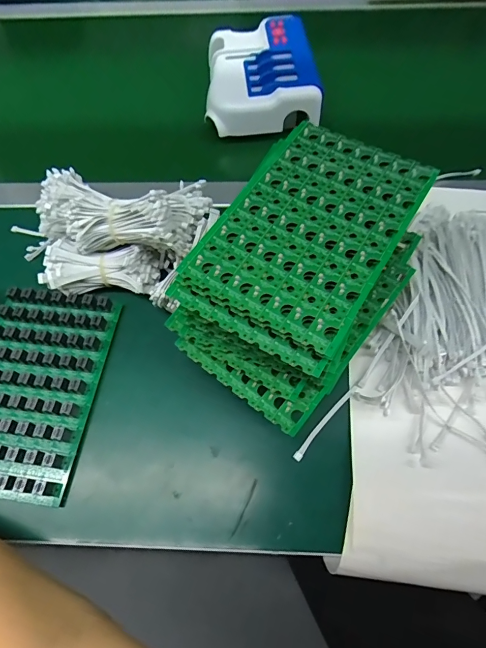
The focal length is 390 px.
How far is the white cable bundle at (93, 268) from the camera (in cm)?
38.7
